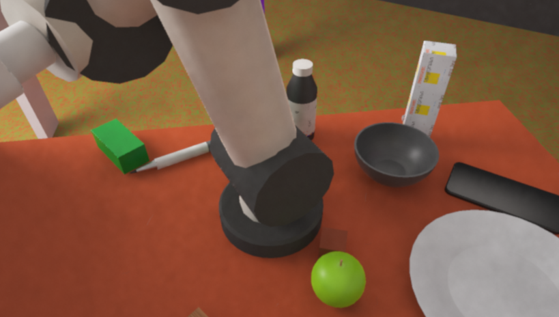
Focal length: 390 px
What's the camera depth reading for the marker at (175, 157)?
0.631 m
Who's farther from the camera here, the spot at (265, 46) or the bowl at (395, 154)?
the bowl at (395, 154)
Find out if the block at (332, 241) is farther than 1 m from the camera
Reply YES or NO.
NO
farther from camera: the spot at (420, 258) than the spot at (538, 186)? Reply YES or NO.
NO
closer one? the phone at (507, 197) / the spot at (327, 43)
the phone at (507, 197)
